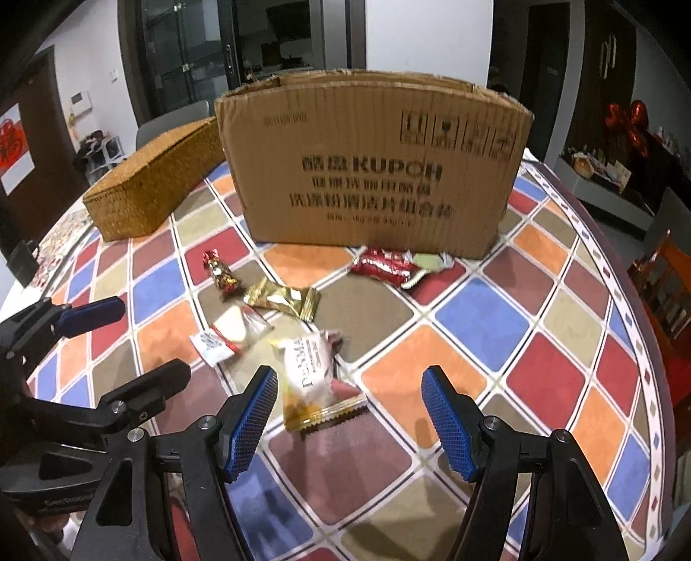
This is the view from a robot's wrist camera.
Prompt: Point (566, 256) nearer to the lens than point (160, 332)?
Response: No

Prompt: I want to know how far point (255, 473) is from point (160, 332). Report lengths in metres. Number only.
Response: 0.149

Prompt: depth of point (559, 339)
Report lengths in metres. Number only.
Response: 0.177

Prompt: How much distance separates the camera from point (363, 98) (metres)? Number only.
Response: 0.133

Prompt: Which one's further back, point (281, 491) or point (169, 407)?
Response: point (169, 407)

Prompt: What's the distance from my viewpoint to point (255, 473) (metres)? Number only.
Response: 0.130

